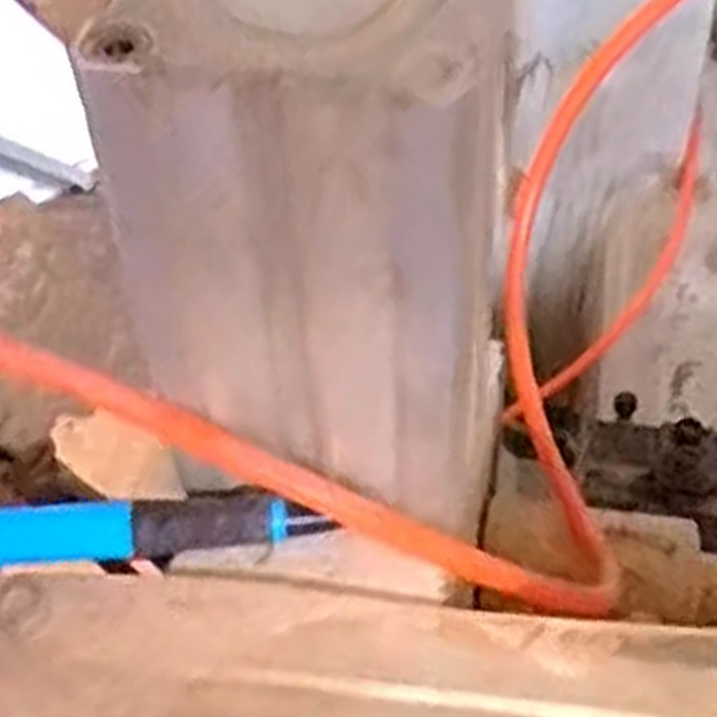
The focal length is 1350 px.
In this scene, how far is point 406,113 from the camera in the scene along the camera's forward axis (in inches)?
8.22

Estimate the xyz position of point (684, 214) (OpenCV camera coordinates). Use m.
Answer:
(0.198, -0.087, 0.814)

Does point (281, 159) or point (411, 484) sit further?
point (411, 484)

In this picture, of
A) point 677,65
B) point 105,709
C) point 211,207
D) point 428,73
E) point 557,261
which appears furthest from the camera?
point 557,261

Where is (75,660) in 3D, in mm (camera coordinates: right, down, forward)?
(-58, 62, 279)

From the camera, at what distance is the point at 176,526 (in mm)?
290

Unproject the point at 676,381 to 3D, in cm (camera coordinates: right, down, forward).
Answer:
(18.0, 1.3, 76.5)

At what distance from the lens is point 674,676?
271 millimetres

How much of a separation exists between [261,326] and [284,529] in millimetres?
51

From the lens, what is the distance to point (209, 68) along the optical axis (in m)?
0.214

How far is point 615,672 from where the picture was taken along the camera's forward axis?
27.2cm

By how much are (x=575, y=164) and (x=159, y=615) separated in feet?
2.148

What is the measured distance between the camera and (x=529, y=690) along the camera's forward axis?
272 mm

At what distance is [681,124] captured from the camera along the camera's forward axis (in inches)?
33.30

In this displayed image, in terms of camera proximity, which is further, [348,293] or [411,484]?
[411,484]

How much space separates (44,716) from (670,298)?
60.9 cm

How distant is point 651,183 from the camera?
87.3 centimetres

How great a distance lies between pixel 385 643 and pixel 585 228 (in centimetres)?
67.3

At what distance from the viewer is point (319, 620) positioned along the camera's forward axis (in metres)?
0.281

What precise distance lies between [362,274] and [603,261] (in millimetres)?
697

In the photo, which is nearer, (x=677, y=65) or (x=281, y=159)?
(x=281, y=159)

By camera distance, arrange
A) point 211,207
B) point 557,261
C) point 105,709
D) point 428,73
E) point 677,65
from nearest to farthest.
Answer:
point 428,73
point 211,207
point 105,709
point 677,65
point 557,261

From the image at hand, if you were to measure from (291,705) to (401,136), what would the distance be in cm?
12.2
